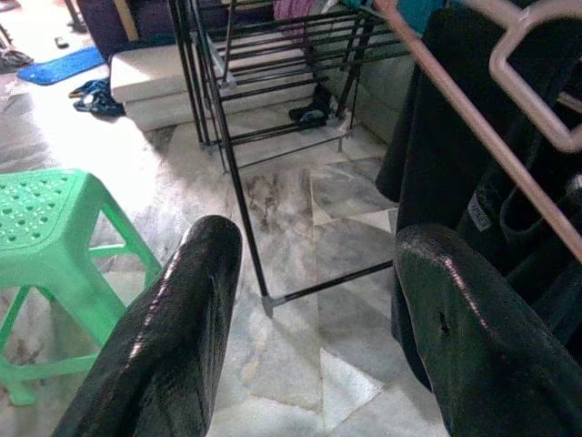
Tell me the distance from the viewpoint to the point at (458, 415).
[A] 19.7cm [B] 11.7cm [C] 4.1cm [D] 7.0cm
=> D
The point at (18, 237) is how far from the camera?
[A] 92.5cm [B] 58.5cm
=> B
Depth of the point at (314, 421) from the viewer?
[A] 75.8cm [B] 304.0cm [C] 151.8cm [D] 37.8cm
=> A
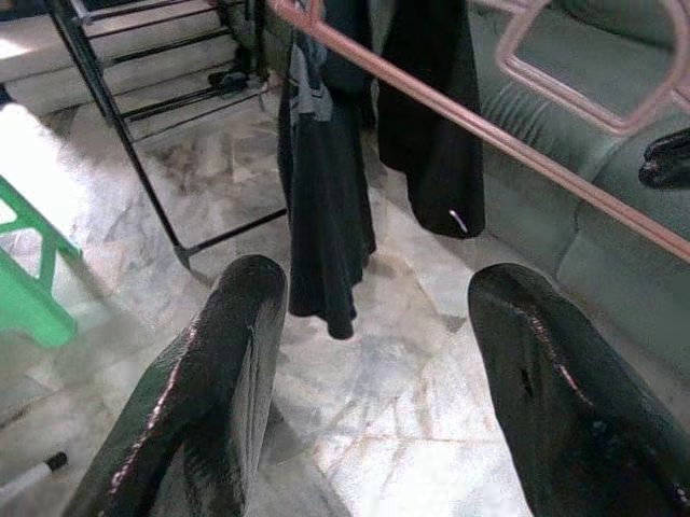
Tell me the distance from the viewpoint to the point at (396, 316).
[A] 194.5cm [B] 103.1cm
=> B
The point at (425, 485) is how far from the camera?
[A] 42.8cm [B] 261.7cm [C] 78.2cm [D] 143.1cm
=> C
Depth of the point at (44, 354) from the viewer?
[A] 93.9cm [B] 670.2cm [C] 180.8cm [D] 348.1cm
=> A
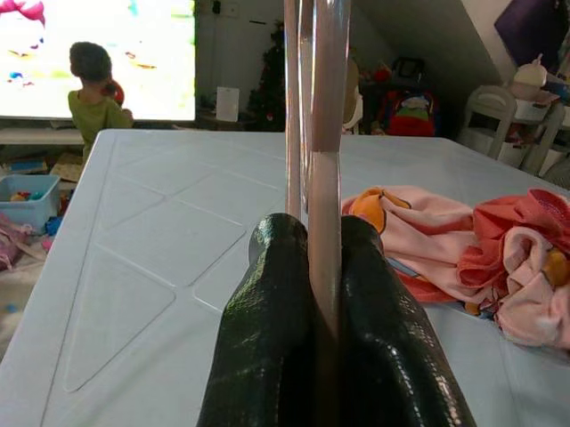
Tell me the distance from the viewpoint to the point at (147, 370).
[A] 20.4cm [B] 41.4cm
=> A
The point at (541, 398) is how far from the camera?
[A] 11.8cm [B] 21.3cm
=> B
Depth of the point at (222, 172) from the viewer?
[A] 50.2cm [B] 33.1cm [C] 75.9cm
=> A
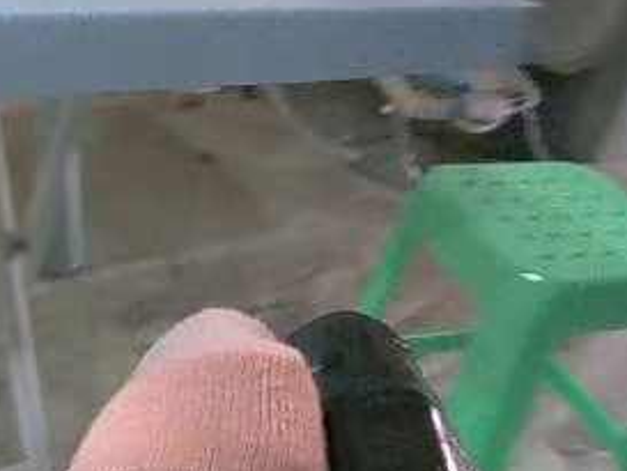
Tell me the distance from the viewpoint to the point at (586, 251).
[A] 99.0cm [B] 61.2cm [C] 259.5cm [D] 160.3cm
=> A
The point at (566, 260) is how far from the camera?
[A] 43.3cm [B] 96.4cm [C] 64.6cm
=> B
Depth of the point at (589, 205) from the viewer?
[A] 203.9cm [B] 722.2cm [C] 108.4cm [D] 383.8cm
=> C
